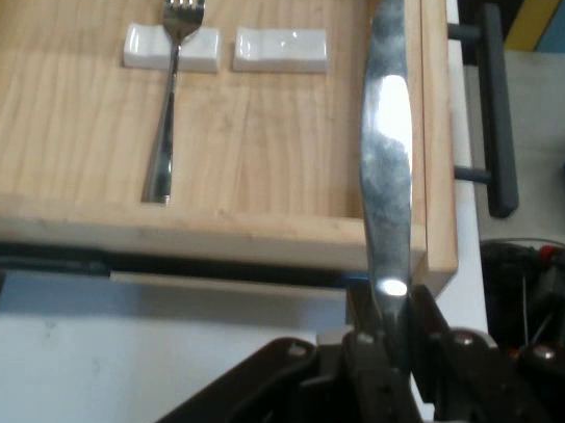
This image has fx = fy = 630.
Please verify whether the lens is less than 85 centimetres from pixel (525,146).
no
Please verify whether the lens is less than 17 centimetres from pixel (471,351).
yes
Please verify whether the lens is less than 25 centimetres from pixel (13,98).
no
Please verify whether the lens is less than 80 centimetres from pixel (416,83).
yes
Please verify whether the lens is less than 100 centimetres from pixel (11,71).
yes
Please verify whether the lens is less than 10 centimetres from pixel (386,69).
no
